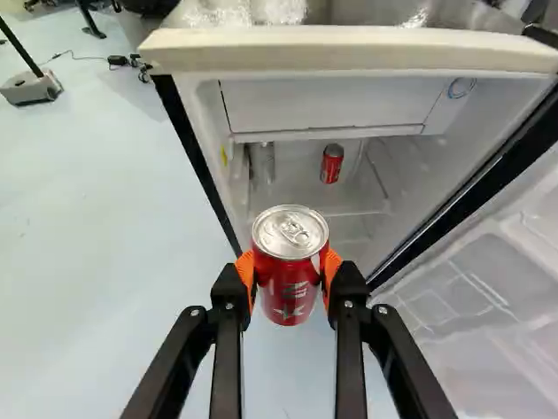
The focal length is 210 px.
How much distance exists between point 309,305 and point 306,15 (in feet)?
1.05

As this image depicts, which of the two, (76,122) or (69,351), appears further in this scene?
(76,122)

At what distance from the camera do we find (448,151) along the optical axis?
37.1 cm

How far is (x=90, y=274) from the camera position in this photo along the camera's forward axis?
35.22 inches

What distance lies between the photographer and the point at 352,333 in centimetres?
10.5

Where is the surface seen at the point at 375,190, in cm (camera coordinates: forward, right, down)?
(62.0, 28.9, -5.8)

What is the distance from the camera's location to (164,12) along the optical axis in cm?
162.3

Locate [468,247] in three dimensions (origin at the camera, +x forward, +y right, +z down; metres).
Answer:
(0.323, 0.307, 0.062)

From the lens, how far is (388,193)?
58.2 cm

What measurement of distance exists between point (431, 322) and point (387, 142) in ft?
1.51

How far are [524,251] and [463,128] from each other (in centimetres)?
20.5

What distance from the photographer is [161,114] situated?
1614 mm

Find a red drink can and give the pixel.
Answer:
[288,276]

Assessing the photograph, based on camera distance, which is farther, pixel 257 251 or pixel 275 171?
pixel 275 171

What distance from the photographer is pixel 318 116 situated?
0.32 m

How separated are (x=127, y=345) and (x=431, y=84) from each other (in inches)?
42.76

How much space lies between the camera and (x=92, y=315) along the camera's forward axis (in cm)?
79.4

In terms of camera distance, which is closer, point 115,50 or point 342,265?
point 342,265
